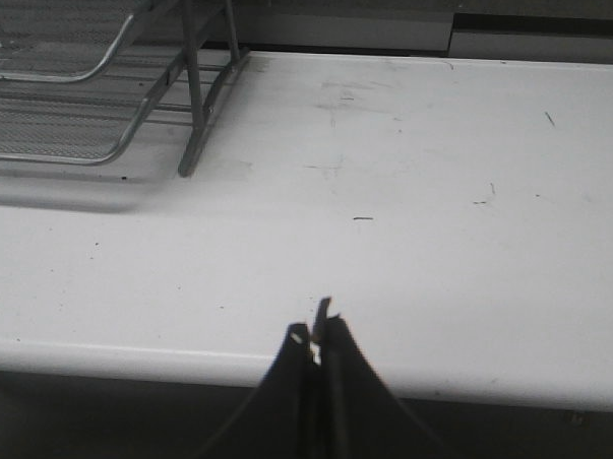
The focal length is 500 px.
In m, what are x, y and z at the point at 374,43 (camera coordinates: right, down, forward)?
(0.088, -0.240, 0.643)

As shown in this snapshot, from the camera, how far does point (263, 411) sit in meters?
0.08

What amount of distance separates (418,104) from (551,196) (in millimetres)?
190

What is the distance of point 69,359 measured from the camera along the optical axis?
28.7 centimetres

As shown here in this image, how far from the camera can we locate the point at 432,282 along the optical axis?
33.0 centimetres

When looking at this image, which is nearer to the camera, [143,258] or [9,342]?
[9,342]

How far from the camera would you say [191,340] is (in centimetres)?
29.2

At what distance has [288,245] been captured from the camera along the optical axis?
358 millimetres

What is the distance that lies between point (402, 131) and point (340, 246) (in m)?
0.19

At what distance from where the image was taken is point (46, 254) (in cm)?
34.7

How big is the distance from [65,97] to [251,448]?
527 mm

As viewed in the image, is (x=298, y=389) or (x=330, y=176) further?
(x=330, y=176)

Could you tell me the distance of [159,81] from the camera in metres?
0.39

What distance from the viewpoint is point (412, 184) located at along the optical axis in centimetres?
42.2

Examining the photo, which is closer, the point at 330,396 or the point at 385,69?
the point at 330,396

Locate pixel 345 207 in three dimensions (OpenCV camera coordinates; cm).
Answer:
(3.1, -1.7, 39.5)

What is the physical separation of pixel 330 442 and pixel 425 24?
631 millimetres
